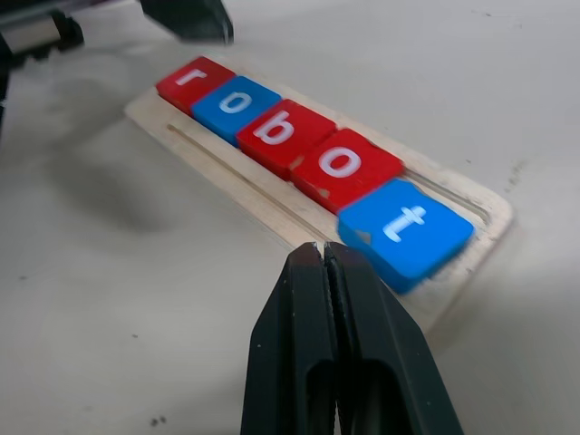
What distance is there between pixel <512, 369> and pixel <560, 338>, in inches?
about 0.7 inches
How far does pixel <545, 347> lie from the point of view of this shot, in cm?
about 9.6 centimeters
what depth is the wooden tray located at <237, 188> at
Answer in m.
about 0.144 meters
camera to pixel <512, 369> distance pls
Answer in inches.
about 3.7 inches
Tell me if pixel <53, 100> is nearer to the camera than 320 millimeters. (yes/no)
yes
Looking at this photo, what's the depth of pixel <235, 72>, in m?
about 0.185 meters
